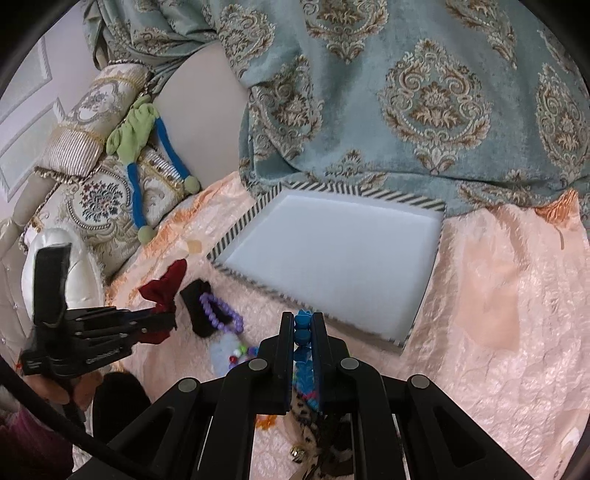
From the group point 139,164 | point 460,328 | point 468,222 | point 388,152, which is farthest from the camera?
point 139,164

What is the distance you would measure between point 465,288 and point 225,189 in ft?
1.997

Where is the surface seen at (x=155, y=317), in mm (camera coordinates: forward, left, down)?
(198, 148, 57)

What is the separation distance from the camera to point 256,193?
0.520 m

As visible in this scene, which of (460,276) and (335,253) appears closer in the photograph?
(460,276)

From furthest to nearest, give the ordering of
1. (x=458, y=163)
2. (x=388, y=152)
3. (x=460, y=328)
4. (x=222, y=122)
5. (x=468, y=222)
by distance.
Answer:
(x=222, y=122) > (x=388, y=152) > (x=458, y=163) > (x=468, y=222) > (x=460, y=328)

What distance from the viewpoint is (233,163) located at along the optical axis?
0.671 metres

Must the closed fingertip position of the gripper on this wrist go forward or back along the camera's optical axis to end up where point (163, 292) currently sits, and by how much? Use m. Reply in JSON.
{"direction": "forward", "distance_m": 0.075}

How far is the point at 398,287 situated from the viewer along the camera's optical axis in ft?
0.844

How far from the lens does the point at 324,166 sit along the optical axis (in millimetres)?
460

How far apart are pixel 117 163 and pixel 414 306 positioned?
1021 mm

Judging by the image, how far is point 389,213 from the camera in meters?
0.346

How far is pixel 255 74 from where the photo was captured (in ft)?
1.188

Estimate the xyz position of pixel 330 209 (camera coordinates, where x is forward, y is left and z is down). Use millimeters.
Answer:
(400, -59, -94)

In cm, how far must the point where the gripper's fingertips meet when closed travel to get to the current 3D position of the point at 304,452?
14.0

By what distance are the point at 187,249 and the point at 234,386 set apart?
1.616ft

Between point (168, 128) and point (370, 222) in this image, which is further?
point (168, 128)

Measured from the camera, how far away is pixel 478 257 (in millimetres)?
230

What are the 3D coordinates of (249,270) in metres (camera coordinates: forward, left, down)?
(0.364, 0.077, 0.013)

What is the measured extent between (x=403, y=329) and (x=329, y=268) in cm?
13.3

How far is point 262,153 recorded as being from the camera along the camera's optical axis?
49.0 cm

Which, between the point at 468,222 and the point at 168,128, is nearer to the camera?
the point at 468,222

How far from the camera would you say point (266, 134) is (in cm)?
46.1

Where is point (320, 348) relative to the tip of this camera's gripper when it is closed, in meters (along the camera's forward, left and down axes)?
(-0.041, -0.008, -0.001)

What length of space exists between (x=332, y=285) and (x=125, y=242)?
705 mm

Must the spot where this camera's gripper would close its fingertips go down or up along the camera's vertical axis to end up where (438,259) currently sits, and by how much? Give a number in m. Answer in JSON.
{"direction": "up", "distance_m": 0.040}

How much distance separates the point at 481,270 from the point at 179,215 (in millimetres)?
708
